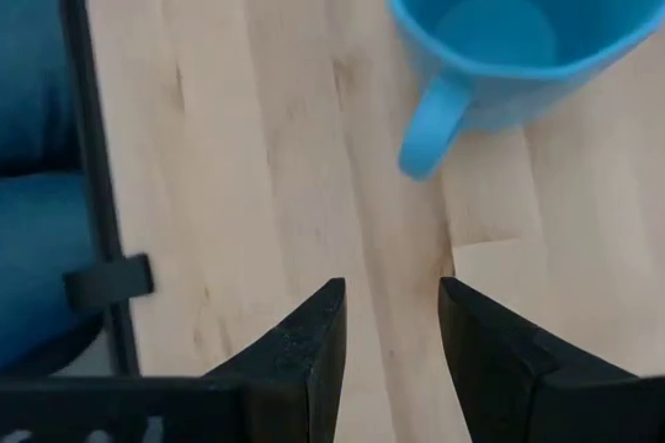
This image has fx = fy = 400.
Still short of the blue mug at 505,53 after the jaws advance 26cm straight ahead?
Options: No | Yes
No
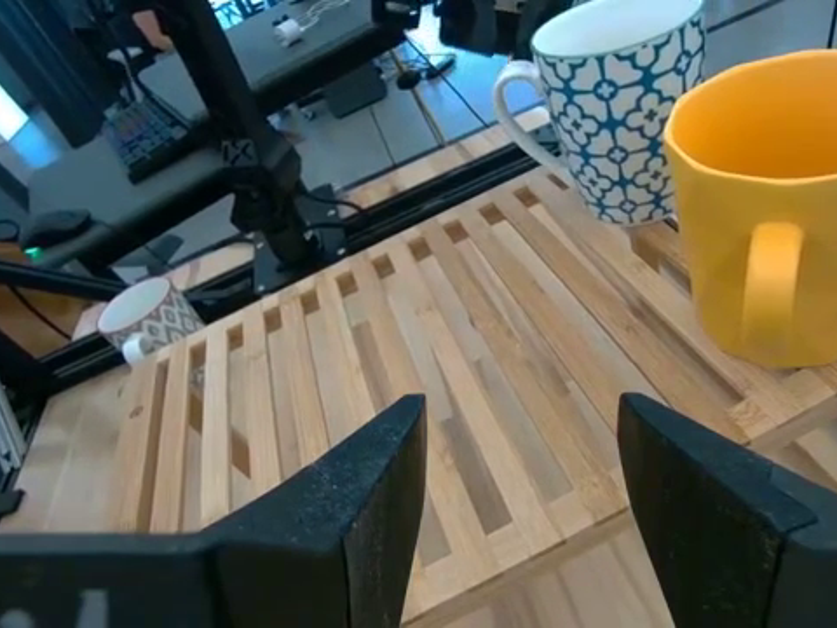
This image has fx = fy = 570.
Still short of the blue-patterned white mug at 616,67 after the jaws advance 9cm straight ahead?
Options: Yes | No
Yes
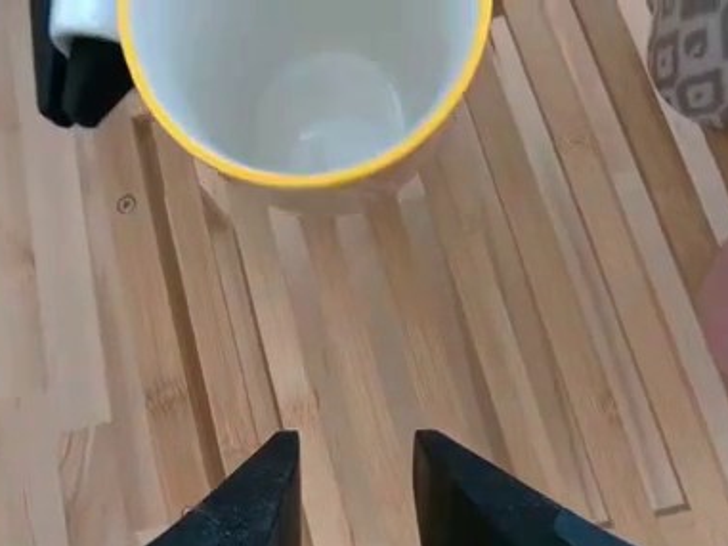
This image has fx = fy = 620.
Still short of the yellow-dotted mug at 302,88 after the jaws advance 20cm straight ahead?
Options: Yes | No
No
